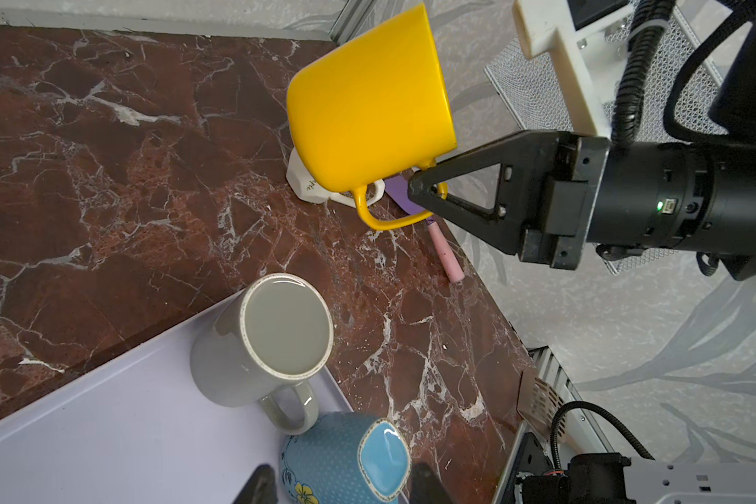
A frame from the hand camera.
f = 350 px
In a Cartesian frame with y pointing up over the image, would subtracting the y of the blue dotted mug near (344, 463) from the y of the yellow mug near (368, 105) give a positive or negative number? Positive.
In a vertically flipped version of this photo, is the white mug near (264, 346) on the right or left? Left.
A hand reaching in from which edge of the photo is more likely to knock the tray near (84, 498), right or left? Left.
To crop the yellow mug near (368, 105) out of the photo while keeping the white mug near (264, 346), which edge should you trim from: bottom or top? Top.
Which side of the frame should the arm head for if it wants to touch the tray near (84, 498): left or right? Left.
